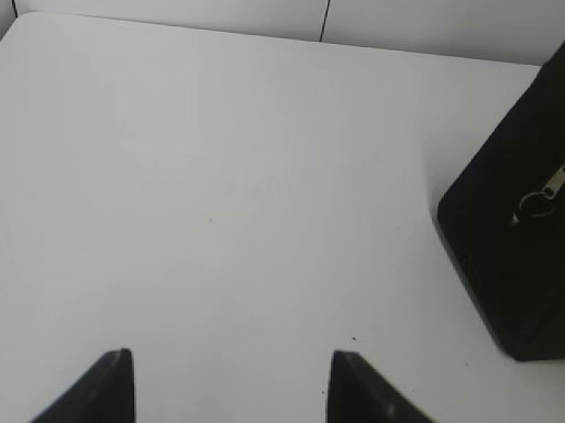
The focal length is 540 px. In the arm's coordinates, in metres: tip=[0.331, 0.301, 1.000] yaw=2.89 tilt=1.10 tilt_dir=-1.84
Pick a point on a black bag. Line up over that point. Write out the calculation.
Black bag: at (505, 213)
Going straight down, the gripper lands: below the picture
Offset right in the picture ≈ 0.204 m
Offset up in the picture ≈ 0.224 m
Picture right, in the arm's axes = (cos(yaw), sin(yaw)) = (cos(2.89), sin(2.89)) = (-0.969, 0.249)
Picture up, in the arm's axes = (-sin(yaw), cos(yaw)) = (-0.249, -0.969)
Move = offset right × picture right + offset up × picture up = 0.204 × (-0.969, 0.249) + 0.224 × (-0.249, -0.969) = (-0.253, -0.166) m
New position = tip + move = (0.331, 0.301) + (-0.253, -0.166) = (0.078, 0.135) m
Distance to move = √((-0.253)² + (-0.166)²) = 0.303 m
Lined up to begin with (within 0.02 m)? 0.303 ≥ 0.02, so no
